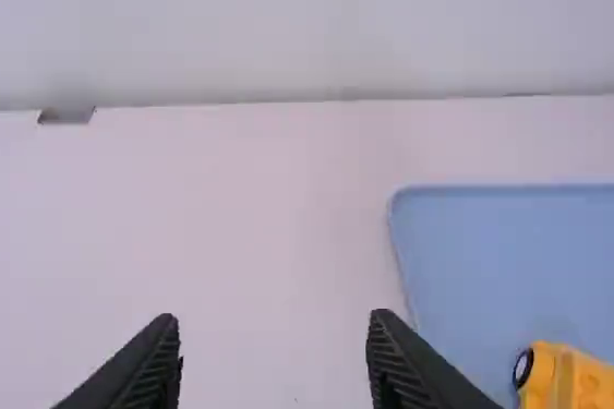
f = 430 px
Question: The yellow toy taxi at (568, 391), left or right of the fingertips, and how much in mm?
Answer: right 175 mm

Question: How far in the gripper's pointing direction does the yellow toy taxi at (568, 391) lie beyond the fingertips in mm?
Answer: 102 mm

Question: What distance is the blue tray at (507, 268) from the robot's fingertips in mm?
Answer: 342 mm

Question: What is the up/down distance the TCP must travel in the tool frame to align with the yellow toy taxi at (568, 391) in mm?
Answer: down 151 mm

